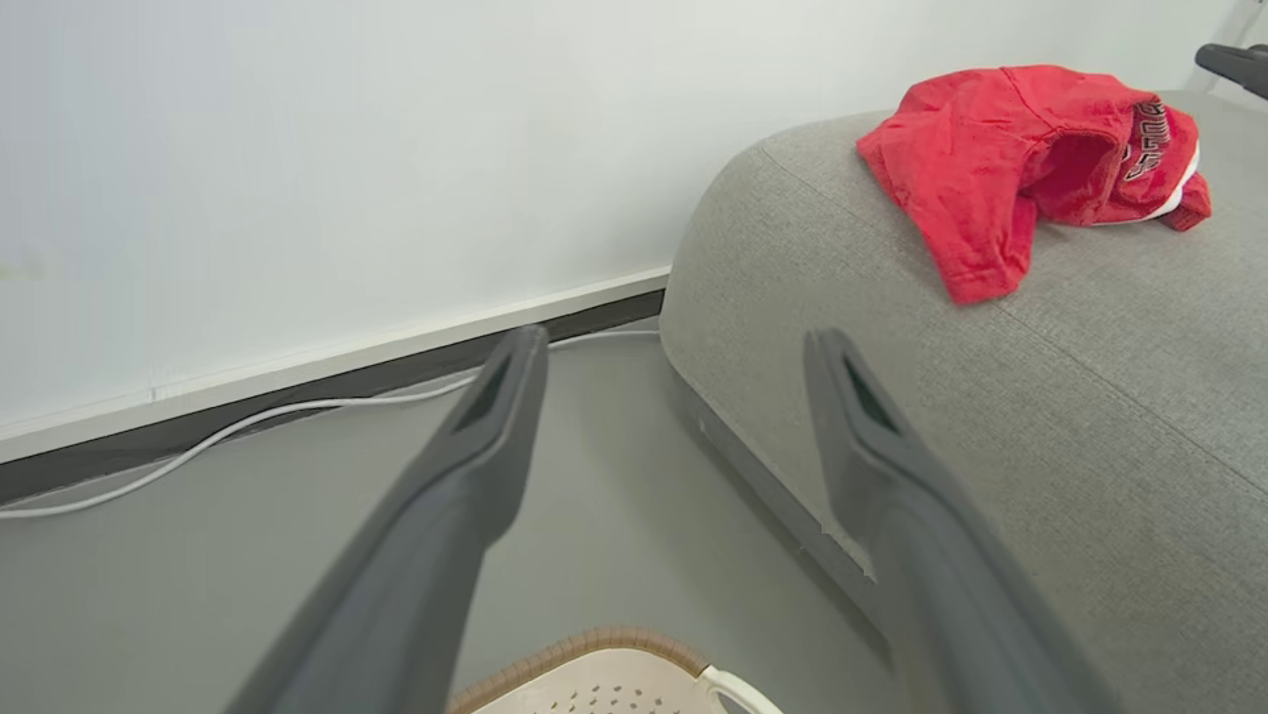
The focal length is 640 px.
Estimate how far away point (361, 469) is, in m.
0.508
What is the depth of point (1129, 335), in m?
0.326
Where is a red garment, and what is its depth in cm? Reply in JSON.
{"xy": [1013, 146], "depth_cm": 34.8}
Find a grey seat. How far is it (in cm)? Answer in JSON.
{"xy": [1206, 414], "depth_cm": 29.4}
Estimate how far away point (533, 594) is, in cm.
46.1
